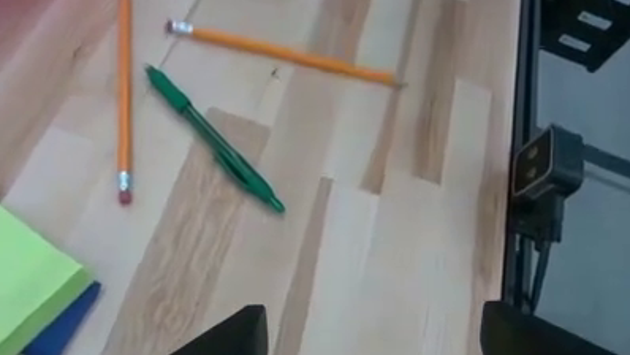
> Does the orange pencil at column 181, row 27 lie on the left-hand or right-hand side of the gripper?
Left
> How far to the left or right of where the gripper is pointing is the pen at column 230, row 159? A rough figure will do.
Left by 7 cm
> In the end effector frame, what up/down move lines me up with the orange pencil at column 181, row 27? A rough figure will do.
Up by 7 cm
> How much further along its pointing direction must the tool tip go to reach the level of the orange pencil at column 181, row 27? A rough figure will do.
32 cm
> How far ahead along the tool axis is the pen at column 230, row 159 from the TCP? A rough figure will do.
25 cm
